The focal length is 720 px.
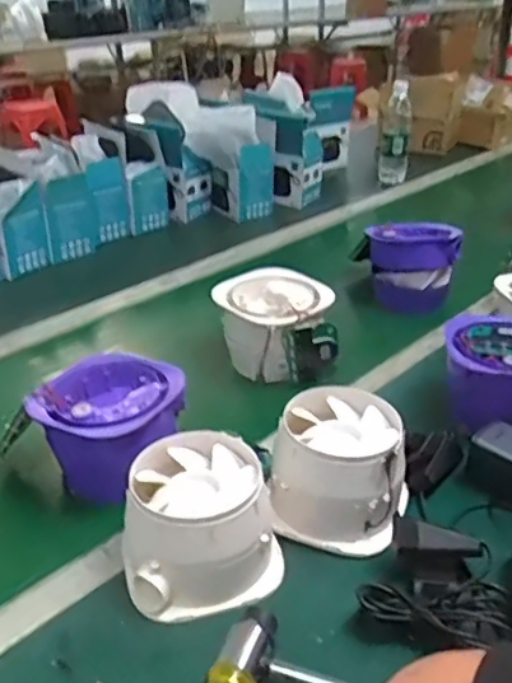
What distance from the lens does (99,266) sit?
4.230 ft

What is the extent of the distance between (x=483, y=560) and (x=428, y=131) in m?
1.450

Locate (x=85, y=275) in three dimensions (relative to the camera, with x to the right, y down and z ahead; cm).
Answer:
(-30.1, -11.8, 127.7)

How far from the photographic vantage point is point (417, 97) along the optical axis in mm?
1877

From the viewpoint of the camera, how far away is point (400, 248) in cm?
106.6

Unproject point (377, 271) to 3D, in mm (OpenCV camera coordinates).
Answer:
(190, -110, 1111)

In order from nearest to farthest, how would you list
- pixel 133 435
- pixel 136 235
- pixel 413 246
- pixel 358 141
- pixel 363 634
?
pixel 363 634 → pixel 133 435 → pixel 413 246 → pixel 136 235 → pixel 358 141

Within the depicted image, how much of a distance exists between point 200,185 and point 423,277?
20.93 inches

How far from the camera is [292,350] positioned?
883 mm

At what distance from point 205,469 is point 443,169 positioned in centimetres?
135.8

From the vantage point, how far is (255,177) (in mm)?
1392

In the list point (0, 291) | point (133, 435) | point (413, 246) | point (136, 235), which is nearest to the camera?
point (133, 435)

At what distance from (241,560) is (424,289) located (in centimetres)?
57.4

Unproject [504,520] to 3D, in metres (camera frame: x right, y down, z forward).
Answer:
(0.239, 0.172, 0.687)

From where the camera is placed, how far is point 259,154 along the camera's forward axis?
54.56 inches

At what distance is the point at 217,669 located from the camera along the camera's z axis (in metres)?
0.529

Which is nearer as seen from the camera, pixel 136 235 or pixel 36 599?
pixel 36 599

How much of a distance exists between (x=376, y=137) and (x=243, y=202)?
472mm

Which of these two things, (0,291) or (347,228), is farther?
(347,228)

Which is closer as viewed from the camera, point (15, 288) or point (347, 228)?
point (15, 288)

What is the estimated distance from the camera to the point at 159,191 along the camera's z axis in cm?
134.7

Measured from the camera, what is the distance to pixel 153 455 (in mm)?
645

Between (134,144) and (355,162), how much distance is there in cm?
64.3
